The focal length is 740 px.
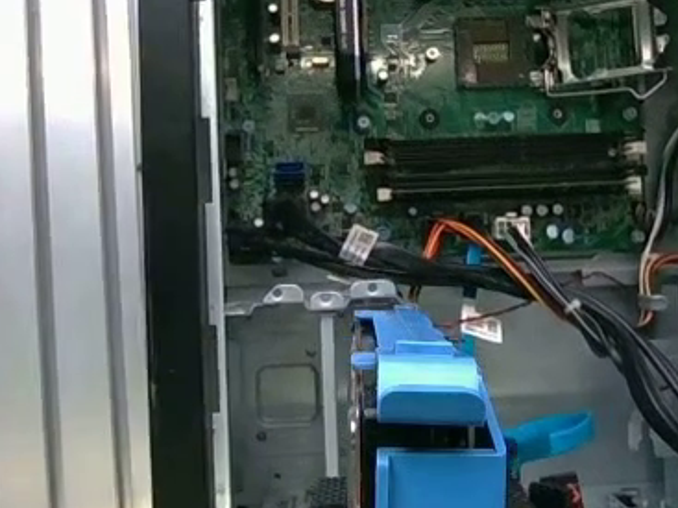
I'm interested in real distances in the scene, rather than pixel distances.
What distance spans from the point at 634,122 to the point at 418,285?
0.172 metres

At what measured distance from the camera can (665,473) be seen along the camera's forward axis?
419 millimetres

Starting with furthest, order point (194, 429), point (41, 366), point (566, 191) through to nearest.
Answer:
point (41, 366) > point (566, 191) > point (194, 429)

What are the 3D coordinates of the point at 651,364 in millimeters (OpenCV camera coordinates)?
(149, 53, 346)

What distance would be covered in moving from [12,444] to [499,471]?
0.400 m

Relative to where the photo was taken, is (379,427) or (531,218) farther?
(531,218)

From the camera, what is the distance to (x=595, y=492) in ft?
1.417

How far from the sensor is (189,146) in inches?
10.43

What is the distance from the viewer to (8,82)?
1.460 feet

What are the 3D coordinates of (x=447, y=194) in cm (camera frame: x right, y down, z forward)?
(6.1, -3.3, 40.9)

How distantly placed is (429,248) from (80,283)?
211mm

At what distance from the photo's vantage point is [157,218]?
26.4 centimetres

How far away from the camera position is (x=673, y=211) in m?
0.428

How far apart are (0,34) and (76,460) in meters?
0.260

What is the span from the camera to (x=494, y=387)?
0.437 metres

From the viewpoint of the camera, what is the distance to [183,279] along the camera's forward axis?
10.38 inches

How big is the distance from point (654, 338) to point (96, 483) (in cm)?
33.0

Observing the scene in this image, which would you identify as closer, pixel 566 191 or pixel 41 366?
pixel 566 191

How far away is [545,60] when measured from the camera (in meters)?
0.421

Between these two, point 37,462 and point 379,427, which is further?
point 37,462

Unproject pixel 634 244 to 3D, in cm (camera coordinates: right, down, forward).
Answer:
(17.2, -0.5, 42.1)

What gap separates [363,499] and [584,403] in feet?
1.163

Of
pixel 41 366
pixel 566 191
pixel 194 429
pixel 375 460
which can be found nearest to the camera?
pixel 375 460
